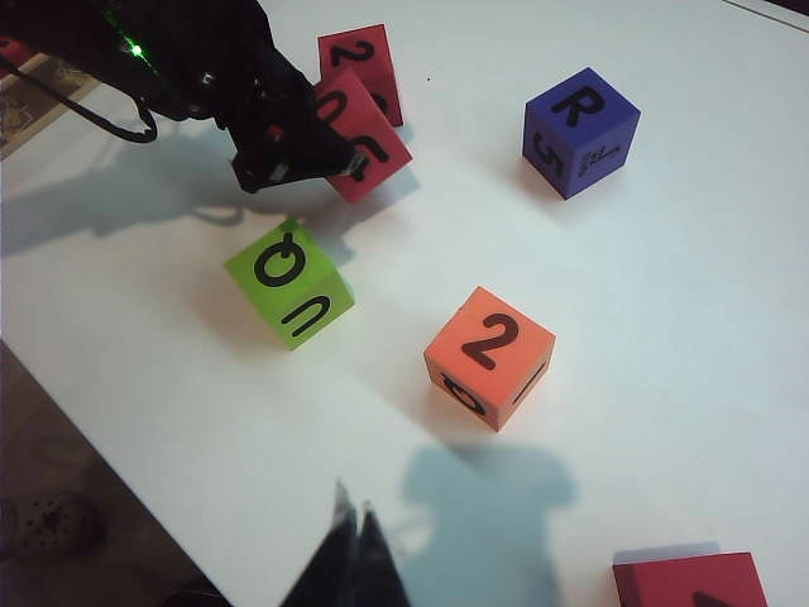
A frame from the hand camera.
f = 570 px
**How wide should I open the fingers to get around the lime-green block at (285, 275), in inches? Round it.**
2 in

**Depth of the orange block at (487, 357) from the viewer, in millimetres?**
301 mm

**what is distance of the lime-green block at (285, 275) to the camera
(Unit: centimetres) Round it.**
34 cm

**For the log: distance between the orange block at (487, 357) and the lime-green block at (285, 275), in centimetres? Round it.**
13 cm

